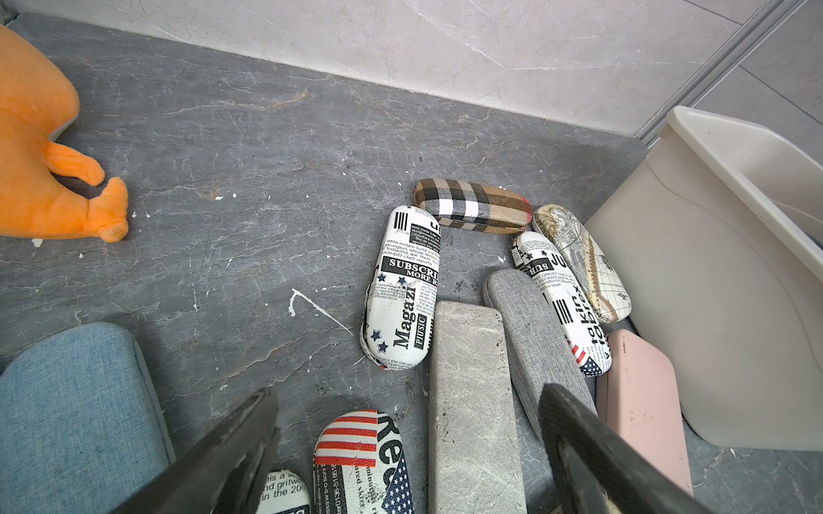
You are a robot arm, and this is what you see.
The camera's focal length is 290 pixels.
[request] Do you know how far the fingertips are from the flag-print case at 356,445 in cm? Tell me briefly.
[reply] The flag-print case at 356,445 is 12.4 cm away.
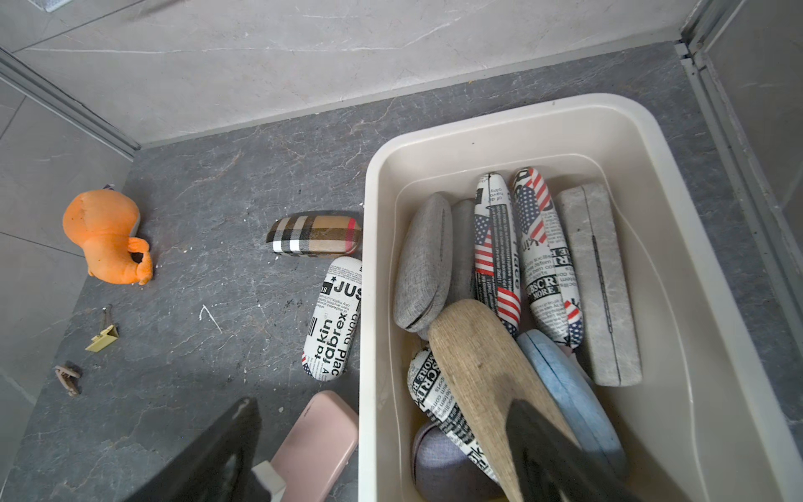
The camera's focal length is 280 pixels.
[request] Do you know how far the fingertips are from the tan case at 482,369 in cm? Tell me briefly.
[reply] The tan case at 482,369 is 12.6 cm away.
